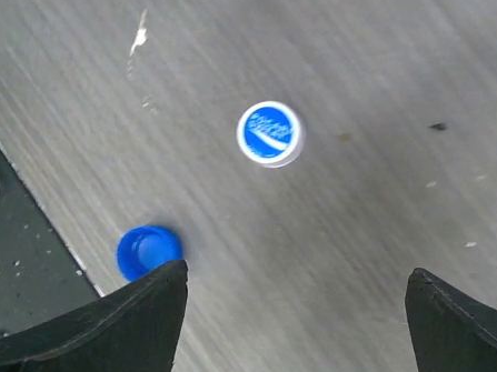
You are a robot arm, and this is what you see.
**Question:** Would a leftward sideways sweep of the gripper, in the camera's view, be the direction that could clip the dark blue bottle cap seen at (146, 247)?
**Answer:** yes

**Question:** To pan the camera from the white cap seen at (269, 130) toward the dark blue bottle cap seen at (146, 247), which way should it not turn, right or left?
**Answer:** right

